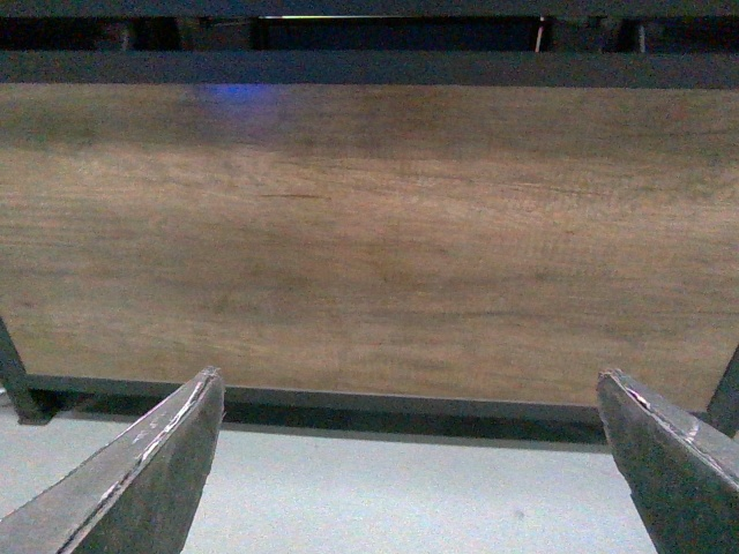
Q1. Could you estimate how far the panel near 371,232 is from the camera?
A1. Approx. 20 in.

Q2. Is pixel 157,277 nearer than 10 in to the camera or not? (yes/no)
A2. No.

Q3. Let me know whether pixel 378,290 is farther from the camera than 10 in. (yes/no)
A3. Yes.

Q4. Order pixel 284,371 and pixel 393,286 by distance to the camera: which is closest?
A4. Pixel 393,286.

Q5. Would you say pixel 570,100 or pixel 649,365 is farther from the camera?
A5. Pixel 649,365.

